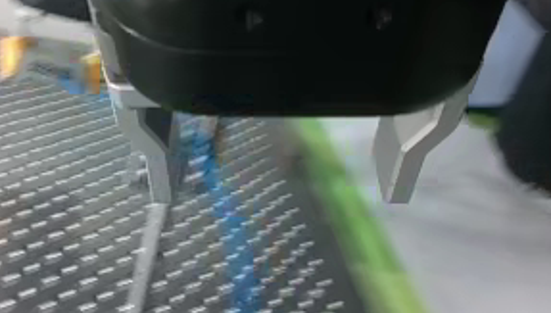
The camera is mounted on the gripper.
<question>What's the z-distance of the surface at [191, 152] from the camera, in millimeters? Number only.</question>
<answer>483</answer>
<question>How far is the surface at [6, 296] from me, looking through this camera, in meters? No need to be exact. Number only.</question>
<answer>0.29</answer>
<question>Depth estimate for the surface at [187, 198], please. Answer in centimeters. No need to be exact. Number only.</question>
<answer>42</answer>
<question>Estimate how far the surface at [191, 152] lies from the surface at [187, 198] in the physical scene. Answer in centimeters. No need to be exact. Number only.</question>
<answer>7</answer>
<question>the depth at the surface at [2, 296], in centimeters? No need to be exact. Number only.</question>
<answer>29</answer>
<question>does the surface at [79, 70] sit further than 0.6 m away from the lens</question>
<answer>no</answer>
